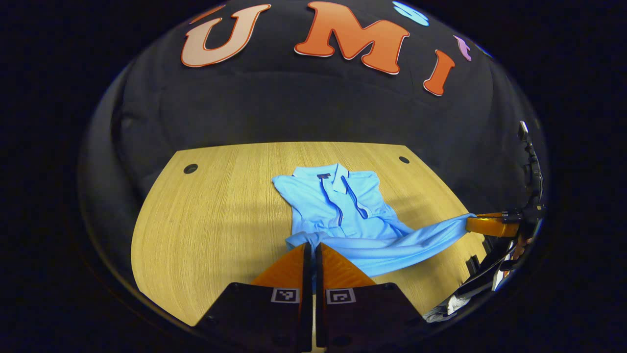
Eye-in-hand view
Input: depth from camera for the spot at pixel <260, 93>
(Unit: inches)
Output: 16 inches
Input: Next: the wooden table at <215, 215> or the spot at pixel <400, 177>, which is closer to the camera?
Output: the wooden table at <215, 215>
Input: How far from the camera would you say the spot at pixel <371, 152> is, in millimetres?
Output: 638 millimetres
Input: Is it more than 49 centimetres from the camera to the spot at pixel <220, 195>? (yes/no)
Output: no
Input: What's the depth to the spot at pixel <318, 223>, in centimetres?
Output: 32 centimetres
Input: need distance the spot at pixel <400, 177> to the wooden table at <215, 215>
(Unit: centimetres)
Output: 60 centimetres
